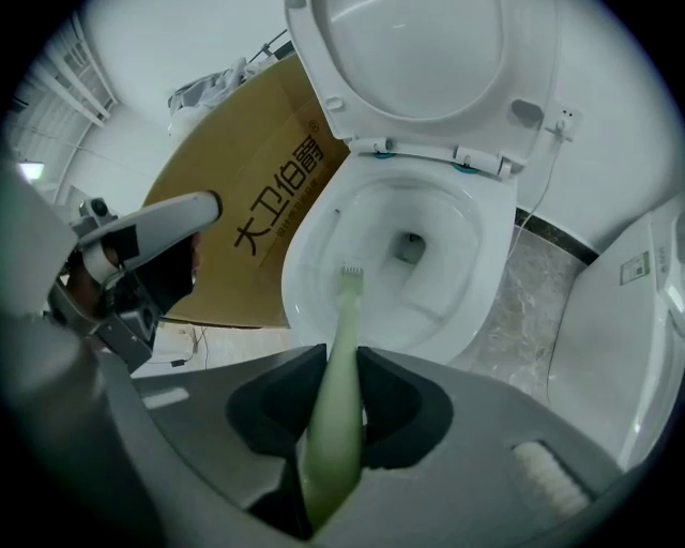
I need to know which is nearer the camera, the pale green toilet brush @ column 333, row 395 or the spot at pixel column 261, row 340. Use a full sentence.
Between the pale green toilet brush @ column 333, row 395 and the spot at pixel column 261, row 340, the one more in the foreground is the pale green toilet brush @ column 333, row 395.

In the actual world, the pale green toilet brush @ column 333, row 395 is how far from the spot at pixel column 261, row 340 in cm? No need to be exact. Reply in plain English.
Straight-line distance, the pale green toilet brush @ column 333, row 395 to the spot at pixel column 261, row 340: 86cm.

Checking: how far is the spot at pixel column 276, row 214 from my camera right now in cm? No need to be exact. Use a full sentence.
Looking through the camera, the spot at pixel column 276, row 214 is about 37cm away.

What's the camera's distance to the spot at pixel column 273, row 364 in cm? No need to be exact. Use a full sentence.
From the viewpoint of this photo, the spot at pixel column 273, row 364 is 7cm away.

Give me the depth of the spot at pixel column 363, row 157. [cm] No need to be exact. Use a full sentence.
The estimated depth of the spot at pixel column 363, row 157 from the camera is 31cm.

